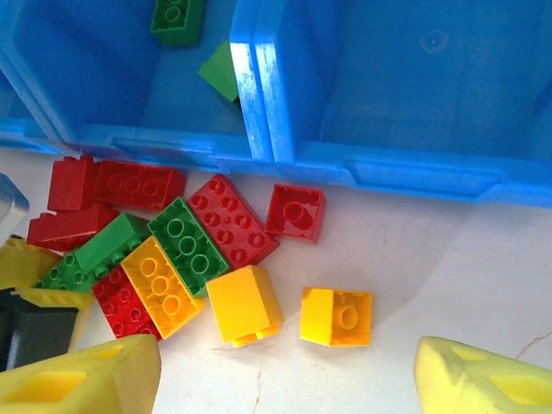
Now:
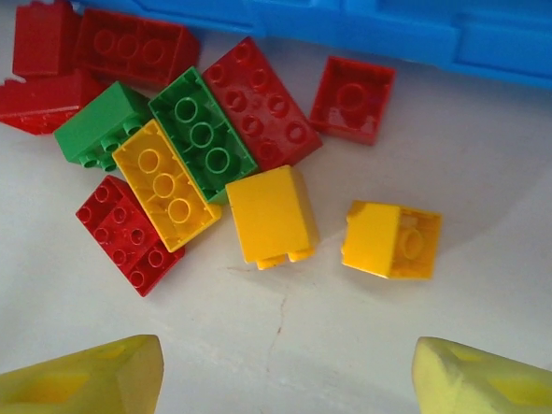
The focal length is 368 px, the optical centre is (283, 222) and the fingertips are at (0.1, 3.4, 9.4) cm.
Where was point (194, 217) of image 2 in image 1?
[183, 309]
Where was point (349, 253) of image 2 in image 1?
[304, 329]
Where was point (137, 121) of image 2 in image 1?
[138, 239]
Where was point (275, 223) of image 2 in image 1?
[243, 310]
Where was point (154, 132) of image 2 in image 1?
[153, 245]
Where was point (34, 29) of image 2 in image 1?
[64, 176]
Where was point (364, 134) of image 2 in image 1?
[305, 237]
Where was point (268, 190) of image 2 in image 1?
[237, 284]
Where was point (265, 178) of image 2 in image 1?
[234, 276]
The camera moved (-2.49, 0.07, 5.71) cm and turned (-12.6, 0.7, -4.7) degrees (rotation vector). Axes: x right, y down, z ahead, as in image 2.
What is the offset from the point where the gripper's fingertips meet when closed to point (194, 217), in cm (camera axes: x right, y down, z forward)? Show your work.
In image 1: (183, 309)
Lens distortion: small
Without the rotation = (183, 309) rotated by (12.6, -0.7, 4.7) degrees = (177, 218)
Disparity in x = 177 - 194 = -17 px
Pixels from centre = 177 - 283 = -106 px
Depth = (focal length * move right - pixels from centre * move ahead) / disparity = (368 * (-2.49) - (-106) * 5.71) / (-17) = (-916.32 - (-605.26)) / (-17) = -311.06 / (-17) = 18.3 cm
Right of the camera = (x - centre x) * depth / focal length = (194 - 283) * 18.3 / 368 = -4.4 cm
Down from the camera = (y - centre y) * depth / focal length = (217 - 222) * 18.3 / 368 = -0.2 cm
Offset = (right, down, depth) - fingertips = (-4.4, -0.2, 18.3) - (0.1, 3.4, 9.4) = (-4.5, -3.6, 8.9) cm
Is that point where the fingertips would close? no
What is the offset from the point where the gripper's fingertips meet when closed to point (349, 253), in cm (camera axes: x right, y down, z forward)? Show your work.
In image 1: (304, 329)
Lens distortion: small
Without the rotation = (304, 329) rotated by (12.6, -0.7, 4.7) degrees = (294, 246)
Disparity in x = 294 - 349 = -55 px
Pixels from centre = 294 - 283 = 11 px
Depth = (focal length * move right - pixels from centre * move ahead) / disparity = (368 * (-2.49) - 11 * 5.71) / (-55) = (-916.32 - 62.81) / (-55) = -979.13 / (-55) = 17.8 cm
Right of the camera = (x - centre x) * depth / focal length = (349 - 283) * 17.8 / 368 = 3.2 cm
Down from the camera = (y - centre y) * depth / focal length = (253 - 222) * 17.8 / 368 = 1.5 cm
Offset = (right, down, depth) - fingertips = (3.2, 1.5, 17.8) - (0.1, 3.4, 9.4) = (3.1, -1.9, 8.4) cm
Is that point where the fingertips would close? no
